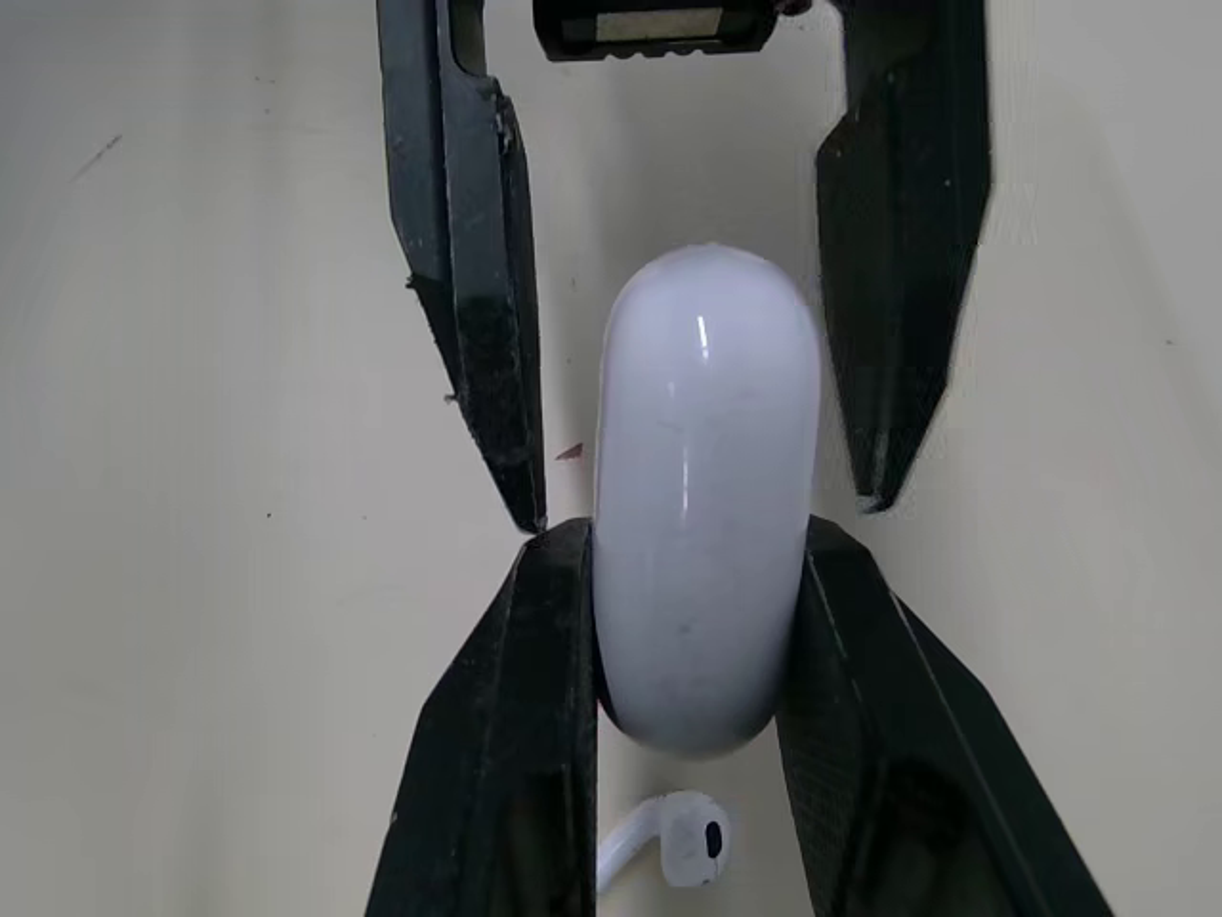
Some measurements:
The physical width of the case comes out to 2.1 centimeters.
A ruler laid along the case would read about 5.1 centimeters.
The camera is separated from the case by 6.8 centimeters.
